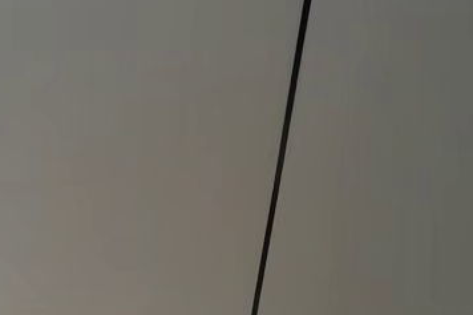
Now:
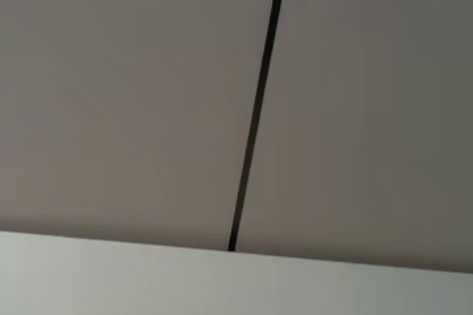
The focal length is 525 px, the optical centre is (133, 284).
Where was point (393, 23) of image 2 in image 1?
[357, 208]
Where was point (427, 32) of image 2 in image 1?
[380, 214]
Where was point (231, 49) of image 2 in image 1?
[244, 221]
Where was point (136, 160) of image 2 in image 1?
[173, 292]
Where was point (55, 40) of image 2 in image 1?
[119, 212]
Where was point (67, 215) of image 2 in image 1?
out of view
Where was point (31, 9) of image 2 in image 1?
[104, 193]
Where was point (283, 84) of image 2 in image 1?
[282, 244]
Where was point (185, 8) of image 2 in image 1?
[212, 195]
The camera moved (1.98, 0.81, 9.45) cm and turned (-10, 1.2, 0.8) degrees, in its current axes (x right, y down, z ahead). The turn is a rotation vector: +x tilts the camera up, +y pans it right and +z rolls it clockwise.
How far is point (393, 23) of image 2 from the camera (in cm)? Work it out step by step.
In image 1: (357, 208)
Lens distortion: small
Corrected for the turn = (357, 208) rotated by (10, -1.2, -0.8) degrees = (351, 109)
Disparity in y = 109 − 23 = 86 px
Pixels from centre = 109 − 284 = -175 px
Depth = (focal length × move down − pixels from centre × move ahead) ÷ disparity = (525 × 0.81 − (-175) × 9.45) ÷ 86 = (425.25 − (-1653.75)) ÷ 86 = 2079 ÷ 86 = 24.2 cm
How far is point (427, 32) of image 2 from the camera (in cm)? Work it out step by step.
In image 1: (380, 214)
Lens distortion: small
Corrected for the turn = (380, 214) rotated by (10, -1.2, -0.8) degrees = (375, 115)
Disparity in y = 115 − 32 = 83 px
Pixels from centre = 115 − 284 = -169 px
Depth = (focal length × move down − pixels from centre × move ahead) ÷ disparity = (525 × 0.81 − (-169) × 9.45) ÷ 83 = (425.25 − (-1597.05)) ÷ 83 = 2022.3 ÷ 83 = 24.4 cm
